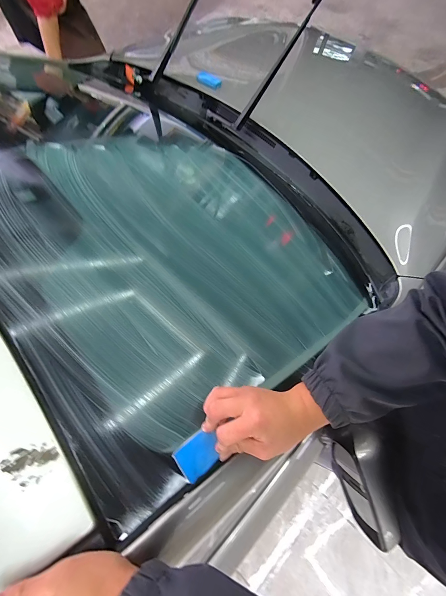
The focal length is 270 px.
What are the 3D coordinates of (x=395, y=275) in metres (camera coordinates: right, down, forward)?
(0.524, -0.069, 0.815)

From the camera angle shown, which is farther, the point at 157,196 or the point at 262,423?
the point at 157,196

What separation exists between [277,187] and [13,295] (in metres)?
0.823

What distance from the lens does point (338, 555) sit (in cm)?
141.2

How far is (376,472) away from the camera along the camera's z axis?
1.812ft

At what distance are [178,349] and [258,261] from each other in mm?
306

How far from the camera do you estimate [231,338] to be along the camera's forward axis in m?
0.460

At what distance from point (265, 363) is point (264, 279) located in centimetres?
19.8

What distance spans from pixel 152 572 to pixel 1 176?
0.609 metres

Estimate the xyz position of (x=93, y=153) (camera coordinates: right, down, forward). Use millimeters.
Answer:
(-297, -331, 609)

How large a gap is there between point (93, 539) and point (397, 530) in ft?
1.905

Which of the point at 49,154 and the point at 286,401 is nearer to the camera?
the point at 286,401

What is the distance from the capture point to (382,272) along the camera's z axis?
0.865 metres

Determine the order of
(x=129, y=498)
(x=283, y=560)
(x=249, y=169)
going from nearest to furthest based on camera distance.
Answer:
(x=129, y=498) → (x=249, y=169) → (x=283, y=560)

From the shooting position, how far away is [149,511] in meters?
0.302

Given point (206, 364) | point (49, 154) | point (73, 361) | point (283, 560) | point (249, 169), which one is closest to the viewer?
point (73, 361)

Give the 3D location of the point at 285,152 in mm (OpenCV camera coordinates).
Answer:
(230, -537, 987)

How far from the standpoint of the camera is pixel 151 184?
0.615m

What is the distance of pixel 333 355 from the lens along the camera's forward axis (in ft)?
1.143

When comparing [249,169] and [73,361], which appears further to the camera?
[249,169]

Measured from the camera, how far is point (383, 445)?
1.834 feet

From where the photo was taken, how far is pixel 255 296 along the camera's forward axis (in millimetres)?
546
